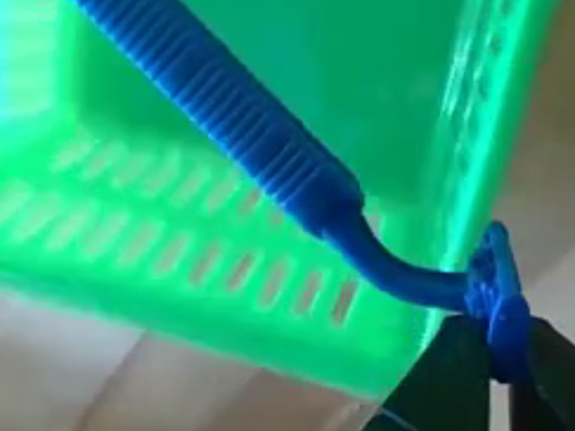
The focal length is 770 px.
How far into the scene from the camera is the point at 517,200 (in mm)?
169

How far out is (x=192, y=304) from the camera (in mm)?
136

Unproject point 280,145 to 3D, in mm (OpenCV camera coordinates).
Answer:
(0, -9, 98)

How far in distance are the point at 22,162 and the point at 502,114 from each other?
0.105 metres

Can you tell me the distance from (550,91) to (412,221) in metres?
0.042

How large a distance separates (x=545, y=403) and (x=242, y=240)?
8.7cm

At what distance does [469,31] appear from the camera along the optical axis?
0.502 feet

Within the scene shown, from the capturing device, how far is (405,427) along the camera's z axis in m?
0.071

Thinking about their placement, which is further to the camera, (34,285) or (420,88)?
(420,88)

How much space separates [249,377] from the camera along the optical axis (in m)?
0.205

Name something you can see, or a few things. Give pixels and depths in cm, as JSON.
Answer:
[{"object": "blue razor", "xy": [133, 24], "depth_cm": 9.9}]

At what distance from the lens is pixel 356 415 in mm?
199

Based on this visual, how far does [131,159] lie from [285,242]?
4.4 cm

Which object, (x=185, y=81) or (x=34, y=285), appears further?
(x=34, y=285)

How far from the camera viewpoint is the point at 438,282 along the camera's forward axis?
0.332 ft

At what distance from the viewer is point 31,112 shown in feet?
0.574

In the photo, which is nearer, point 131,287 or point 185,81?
point 185,81

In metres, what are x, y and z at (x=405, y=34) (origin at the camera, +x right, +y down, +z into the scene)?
(0.025, -0.038, 0.161)
